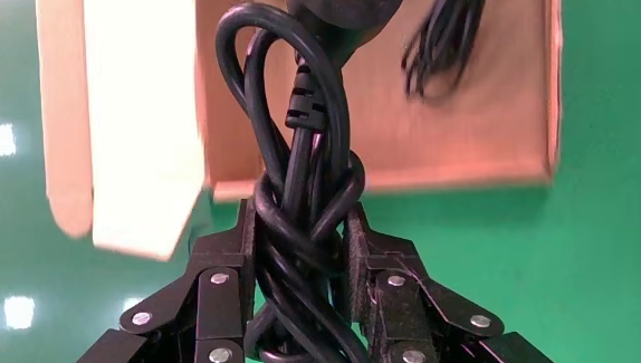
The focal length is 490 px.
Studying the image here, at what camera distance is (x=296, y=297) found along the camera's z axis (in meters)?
0.148

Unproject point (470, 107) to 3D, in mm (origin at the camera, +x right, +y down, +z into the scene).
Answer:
(80, -39, 275)

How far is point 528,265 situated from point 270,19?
198 millimetres

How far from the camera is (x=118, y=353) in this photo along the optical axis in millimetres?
93

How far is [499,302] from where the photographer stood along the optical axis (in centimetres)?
27.2

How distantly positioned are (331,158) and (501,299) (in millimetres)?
169

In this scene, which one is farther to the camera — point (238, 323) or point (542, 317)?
point (542, 317)

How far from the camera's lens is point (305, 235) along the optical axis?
5.91 inches

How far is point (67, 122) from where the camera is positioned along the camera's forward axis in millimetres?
406

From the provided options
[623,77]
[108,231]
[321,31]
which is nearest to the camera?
[321,31]

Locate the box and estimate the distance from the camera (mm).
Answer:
(491, 154), 271 mm

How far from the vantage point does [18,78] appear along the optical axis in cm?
43.6

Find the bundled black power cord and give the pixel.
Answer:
(306, 198)

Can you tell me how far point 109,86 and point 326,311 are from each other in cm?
32.4

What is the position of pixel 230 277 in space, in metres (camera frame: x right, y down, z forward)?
(-0.022, 0.024, 0.118)

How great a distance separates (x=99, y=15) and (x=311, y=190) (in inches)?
12.97

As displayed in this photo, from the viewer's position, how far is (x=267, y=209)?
5.95 inches

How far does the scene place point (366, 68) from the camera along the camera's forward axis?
0.980 feet

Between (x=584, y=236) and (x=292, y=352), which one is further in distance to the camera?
(x=584, y=236)
